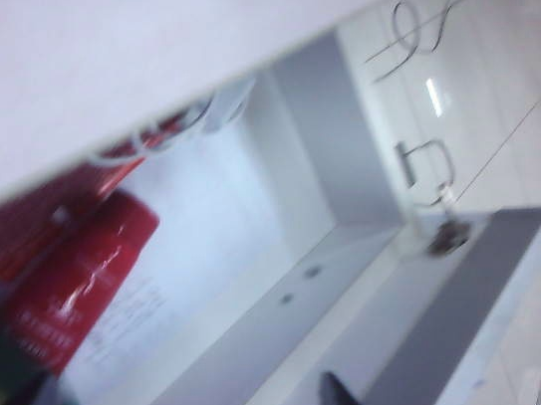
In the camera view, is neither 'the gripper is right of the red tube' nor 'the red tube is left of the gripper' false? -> Yes
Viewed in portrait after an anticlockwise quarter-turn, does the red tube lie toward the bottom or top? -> Bottom
